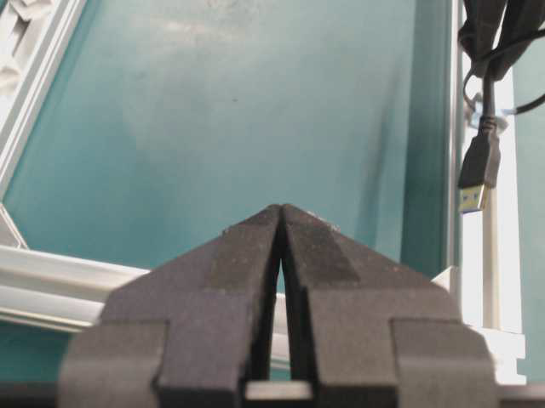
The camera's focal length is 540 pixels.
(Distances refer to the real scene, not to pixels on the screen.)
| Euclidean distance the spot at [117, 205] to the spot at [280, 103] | 11 cm |
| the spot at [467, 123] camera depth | 30 cm |
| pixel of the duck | can't see any duck |
